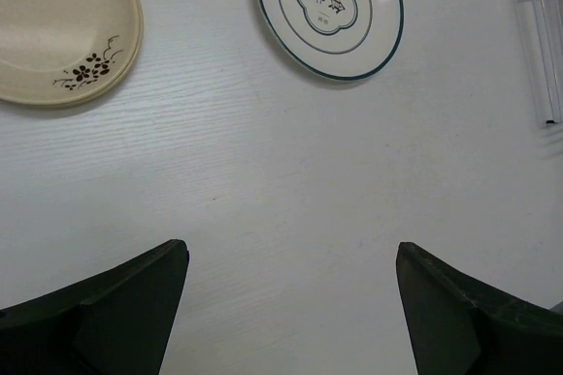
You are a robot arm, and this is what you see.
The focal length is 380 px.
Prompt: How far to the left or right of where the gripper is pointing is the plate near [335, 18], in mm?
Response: Right 38 millimeters

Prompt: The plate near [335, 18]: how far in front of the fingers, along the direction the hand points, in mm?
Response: 340 millimeters

